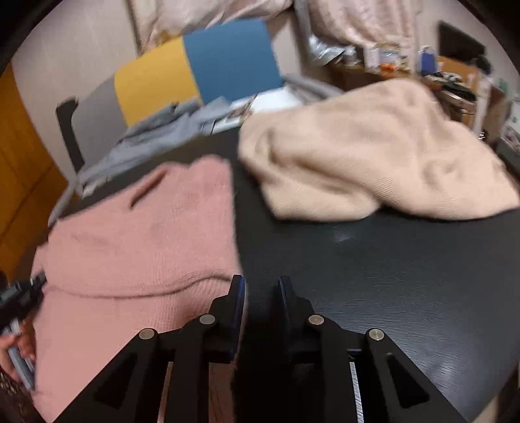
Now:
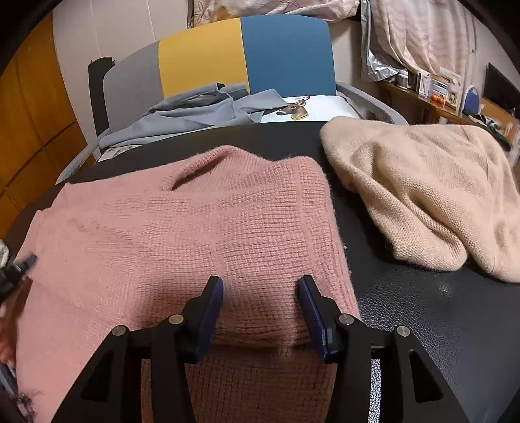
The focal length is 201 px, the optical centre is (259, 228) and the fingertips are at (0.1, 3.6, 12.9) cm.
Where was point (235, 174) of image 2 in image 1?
[169, 185]
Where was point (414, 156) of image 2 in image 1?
[307, 128]
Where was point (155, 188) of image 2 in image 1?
[118, 208]
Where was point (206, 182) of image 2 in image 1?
[151, 197]
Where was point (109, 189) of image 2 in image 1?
[89, 217]
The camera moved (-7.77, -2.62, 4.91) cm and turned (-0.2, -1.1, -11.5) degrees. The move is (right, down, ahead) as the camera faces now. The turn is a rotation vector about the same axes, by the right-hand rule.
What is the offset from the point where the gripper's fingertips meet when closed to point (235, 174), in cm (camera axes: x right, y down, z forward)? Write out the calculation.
Match in image 1: (169, 185)
Lens distortion: too large to triangulate
Estimated depth ≈ 19.7 cm
Right of the camera ≈ -2.4 cm
Down from the camera ≈ -5.5 cm
From the fingertips = (right, down, depth) - fingertips = (-2.4, -5.5, 19.7) - (0.1, 3.6, 12.9) = (-2.5, -9.1, 6.8) cm
If I closed now, would that point be between the fingertips? no
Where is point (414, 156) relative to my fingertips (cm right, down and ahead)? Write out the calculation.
Match in image 1: (307, 128)
Lens distortion: too large to triangulate
Estimated depth ≈ 14.4 cm
Right of the camera ≈ 15.3 cm
Down from the camera ≈ -7.0 cm
From the fingertips = (right, down, depth) - fingertips = (15.3, -7.0, 14.4) - (0.1, 3.6, 12.9) = (15.2, -10.6, 1.5) cm
If I closed now, would that point be between the fingertips? no
